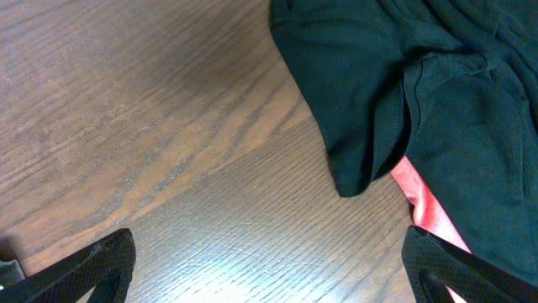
**Question:** Determine the lateral and vertical displacement of the end effector required to align it with the black garment at (414, 70) in the tool frame. [cm] No need to be exact.
**Answer:** right by 13 cm, then up by 4 cm

**Question:** How much does the wrist need to advance for the fingertips to be even with the black garment at (414, 70)? [cm] No need to be exact.
**Answer:** 17 cm

